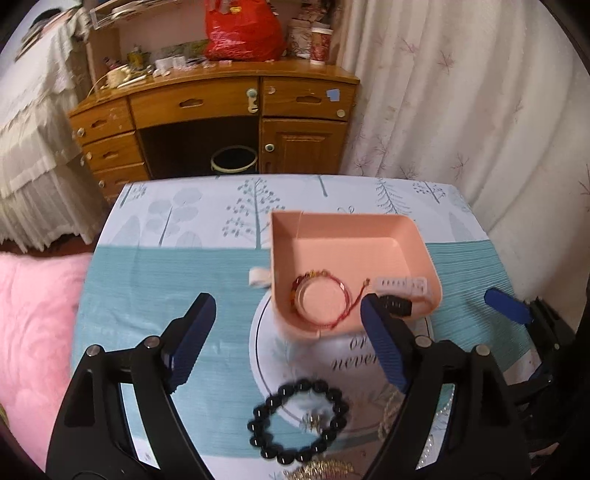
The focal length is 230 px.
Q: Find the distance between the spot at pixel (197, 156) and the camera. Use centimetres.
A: roughly 114.5 cm
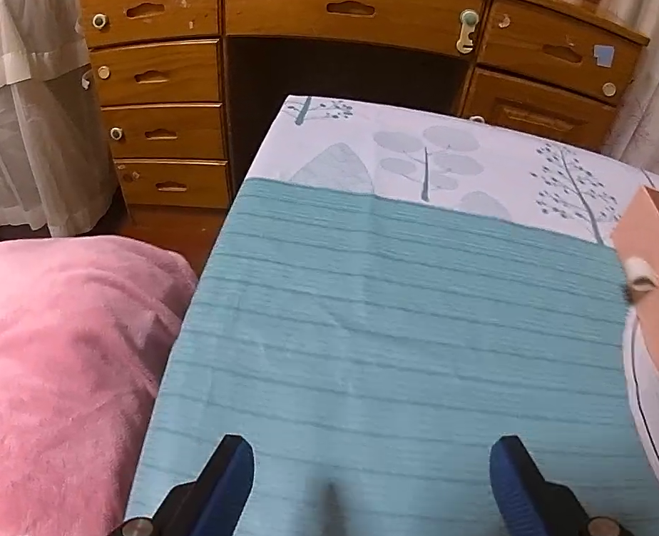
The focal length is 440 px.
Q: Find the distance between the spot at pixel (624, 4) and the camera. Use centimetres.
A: roughly 73.8 cm
